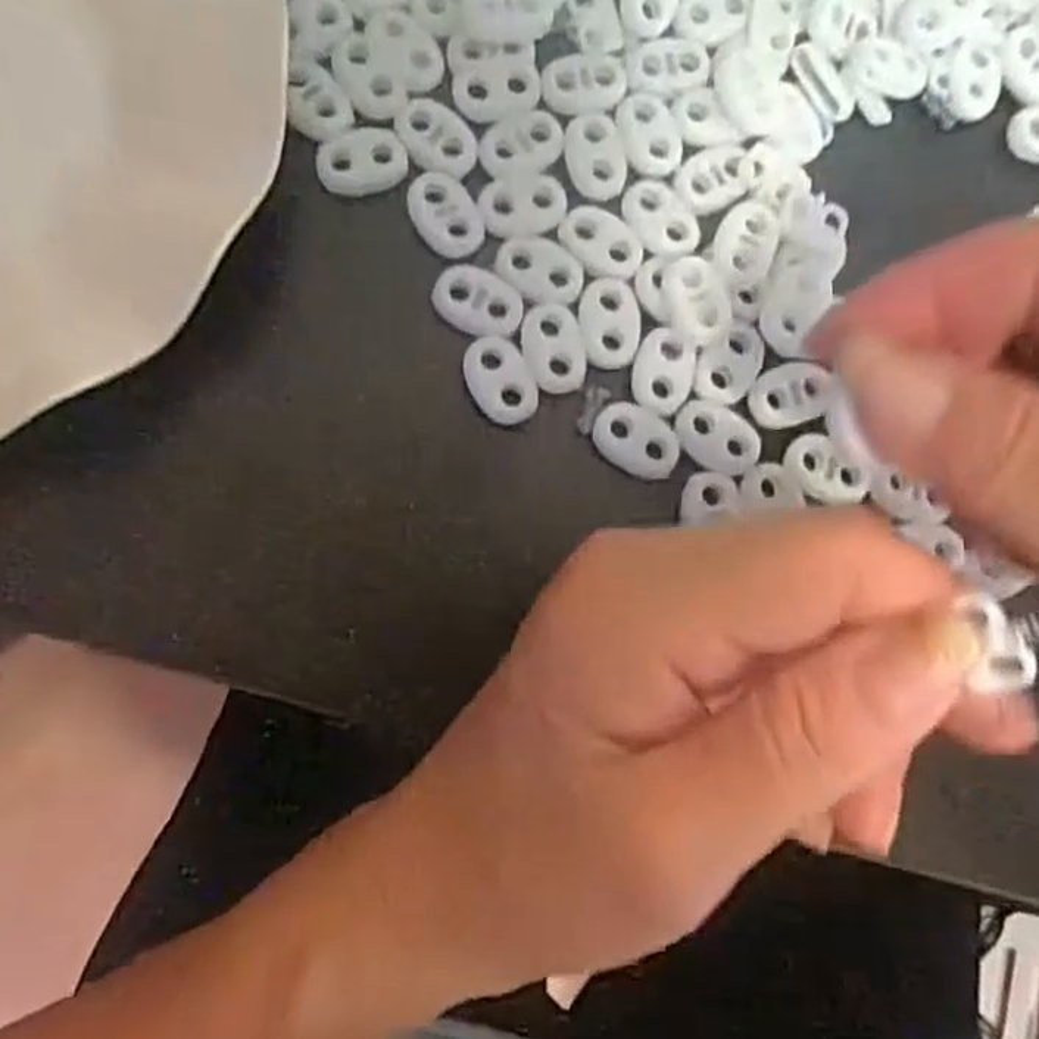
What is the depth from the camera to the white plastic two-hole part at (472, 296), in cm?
23.4
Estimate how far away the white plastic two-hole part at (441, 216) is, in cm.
23.6
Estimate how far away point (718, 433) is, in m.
0.23
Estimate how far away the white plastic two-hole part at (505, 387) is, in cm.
23.3
